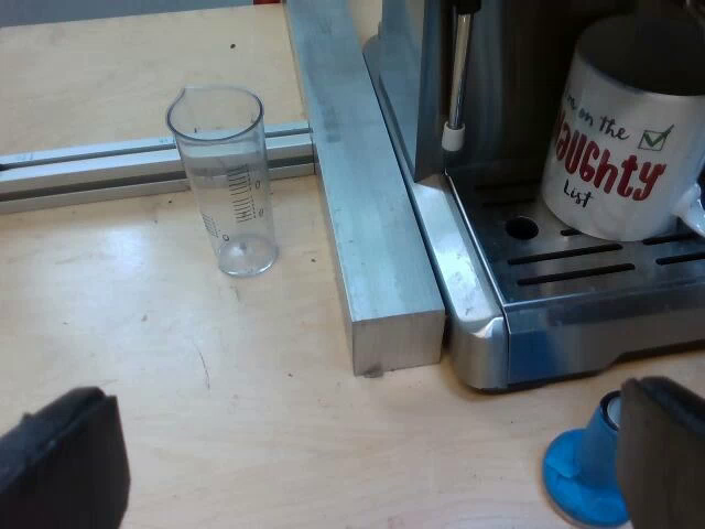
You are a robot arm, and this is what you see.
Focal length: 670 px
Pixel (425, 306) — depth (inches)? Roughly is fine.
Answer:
It's about 14in away.
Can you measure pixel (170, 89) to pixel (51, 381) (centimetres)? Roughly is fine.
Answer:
Approximately 29cm.
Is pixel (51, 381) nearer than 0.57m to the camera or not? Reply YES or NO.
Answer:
YES
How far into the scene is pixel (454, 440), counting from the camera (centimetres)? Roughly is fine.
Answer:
It's about 35cm away.
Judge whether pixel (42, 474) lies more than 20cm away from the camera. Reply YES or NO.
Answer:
NO
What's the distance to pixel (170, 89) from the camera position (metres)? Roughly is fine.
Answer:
Looks like 0.57m.
